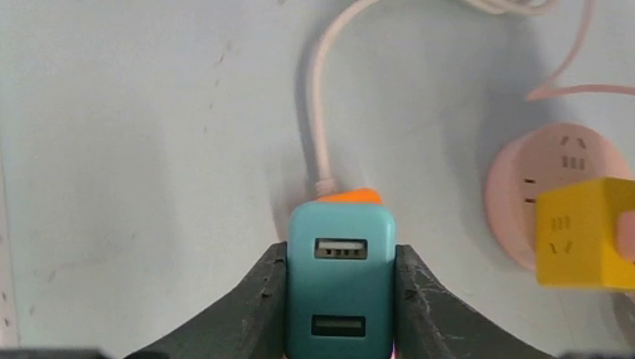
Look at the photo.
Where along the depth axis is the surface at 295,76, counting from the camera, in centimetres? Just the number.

34.8

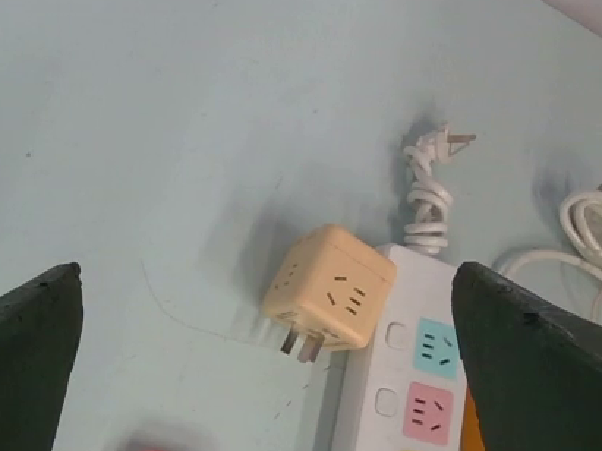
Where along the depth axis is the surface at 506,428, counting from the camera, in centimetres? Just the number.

11.8

